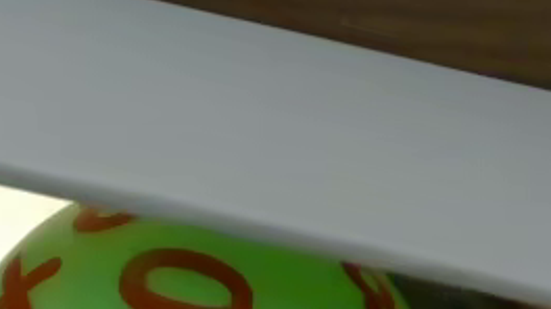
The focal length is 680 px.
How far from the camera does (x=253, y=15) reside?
0.153 metres

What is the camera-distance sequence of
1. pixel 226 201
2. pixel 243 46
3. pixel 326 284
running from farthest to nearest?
pixel 243 46, pixel 326 284, pixel 226 201

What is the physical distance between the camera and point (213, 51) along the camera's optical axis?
11.8 centimetres

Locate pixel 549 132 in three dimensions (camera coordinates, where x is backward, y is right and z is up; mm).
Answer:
(-122, 46, 3)

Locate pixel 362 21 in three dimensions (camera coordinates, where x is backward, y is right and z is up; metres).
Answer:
(-0.156, 0.018, 0.029)

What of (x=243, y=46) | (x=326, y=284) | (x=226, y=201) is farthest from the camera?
(x=243, y=46)

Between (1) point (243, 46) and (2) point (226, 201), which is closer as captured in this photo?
(2) point (226, 201)

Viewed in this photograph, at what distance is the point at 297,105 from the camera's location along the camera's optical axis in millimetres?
98

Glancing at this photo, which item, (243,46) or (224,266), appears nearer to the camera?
(224,266)

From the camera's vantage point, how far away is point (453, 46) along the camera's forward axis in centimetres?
16.0

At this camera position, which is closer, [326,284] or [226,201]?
[226,201]

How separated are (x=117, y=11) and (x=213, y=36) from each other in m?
0.019

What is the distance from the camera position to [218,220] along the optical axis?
60mm

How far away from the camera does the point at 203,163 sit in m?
0.068

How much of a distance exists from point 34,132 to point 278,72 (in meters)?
0.057

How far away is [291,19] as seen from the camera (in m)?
0.154

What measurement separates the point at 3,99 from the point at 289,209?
0.033m

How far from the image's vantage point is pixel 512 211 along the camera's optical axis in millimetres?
79

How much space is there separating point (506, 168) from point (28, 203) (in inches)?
4.58

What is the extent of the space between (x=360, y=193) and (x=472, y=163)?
27 mm

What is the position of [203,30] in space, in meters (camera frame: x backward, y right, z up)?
(-0.131, -0.014, 0.024)

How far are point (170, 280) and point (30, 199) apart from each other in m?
0.101

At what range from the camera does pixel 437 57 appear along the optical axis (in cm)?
16.0
